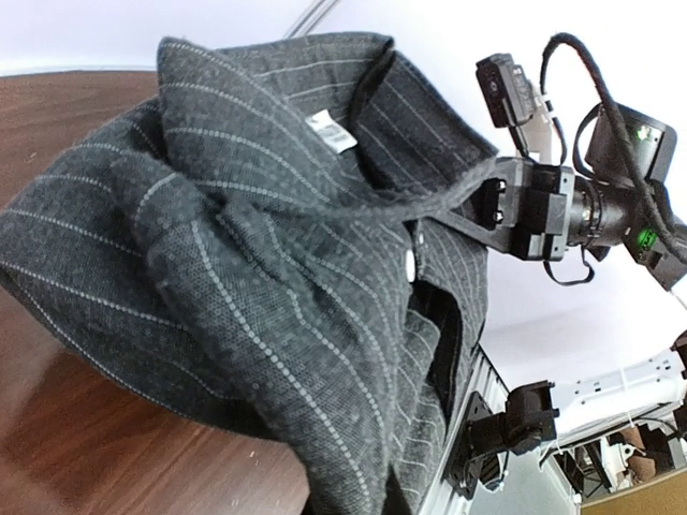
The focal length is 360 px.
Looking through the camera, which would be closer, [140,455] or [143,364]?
[143,364]

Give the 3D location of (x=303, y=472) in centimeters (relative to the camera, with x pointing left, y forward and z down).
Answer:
(4.6, 29.9, 19.1)

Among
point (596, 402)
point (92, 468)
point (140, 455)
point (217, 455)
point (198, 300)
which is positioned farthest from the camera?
point (596, 402)

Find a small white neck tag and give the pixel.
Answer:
(335, 131)

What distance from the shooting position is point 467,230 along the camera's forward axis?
0.23 meters

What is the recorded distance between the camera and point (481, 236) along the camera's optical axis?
0.23 metres

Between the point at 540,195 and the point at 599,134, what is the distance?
0.09 meters

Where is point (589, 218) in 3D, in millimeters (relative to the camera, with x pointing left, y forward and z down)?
(-179, 231, -38)

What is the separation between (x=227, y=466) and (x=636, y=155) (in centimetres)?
40.0

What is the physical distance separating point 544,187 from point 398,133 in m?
0.10

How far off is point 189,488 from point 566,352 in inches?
25.83

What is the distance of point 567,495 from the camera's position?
651mm

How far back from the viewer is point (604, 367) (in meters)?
0.57

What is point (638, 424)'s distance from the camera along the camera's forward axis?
1.717ft

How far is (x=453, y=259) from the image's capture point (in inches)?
8.30

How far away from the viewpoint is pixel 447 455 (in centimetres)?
45.0

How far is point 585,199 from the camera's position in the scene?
0.23m

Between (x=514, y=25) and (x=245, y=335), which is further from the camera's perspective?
(x=514, y=25)
